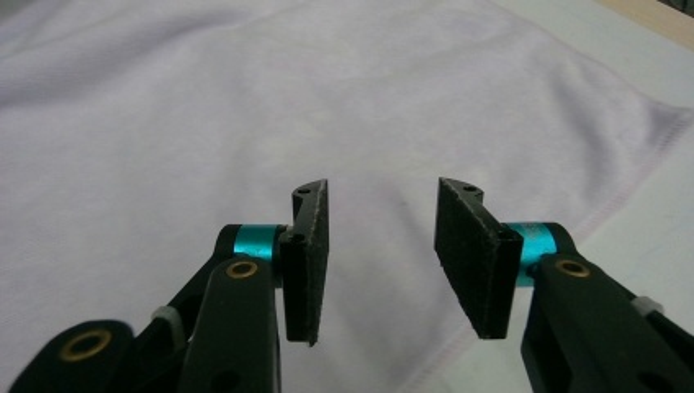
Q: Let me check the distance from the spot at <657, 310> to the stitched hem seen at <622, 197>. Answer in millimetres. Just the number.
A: 148
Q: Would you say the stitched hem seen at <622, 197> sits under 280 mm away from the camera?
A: Yes
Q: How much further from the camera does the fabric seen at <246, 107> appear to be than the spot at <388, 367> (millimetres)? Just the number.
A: 77
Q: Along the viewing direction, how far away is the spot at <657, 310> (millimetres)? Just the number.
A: 62
